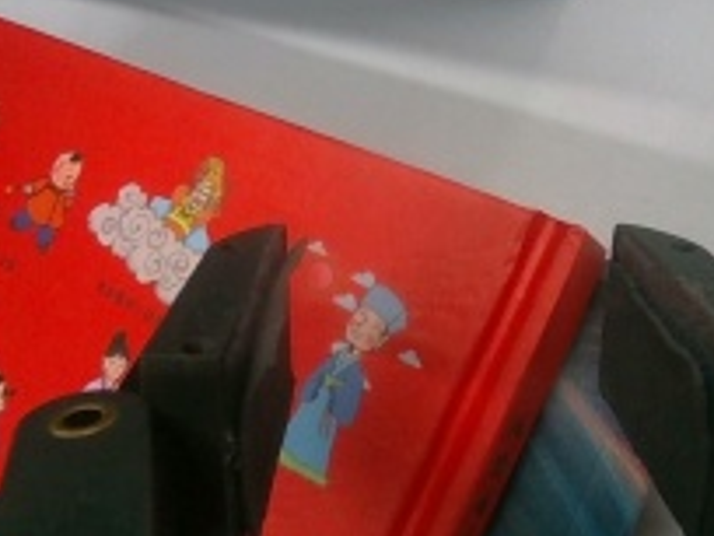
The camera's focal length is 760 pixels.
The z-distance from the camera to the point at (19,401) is 15.2 centimetres.
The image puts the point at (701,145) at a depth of 14.6 centimetres.
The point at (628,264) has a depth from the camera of 10.0 centimetres.
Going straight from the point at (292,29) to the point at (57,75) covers 6.3 centimetres.
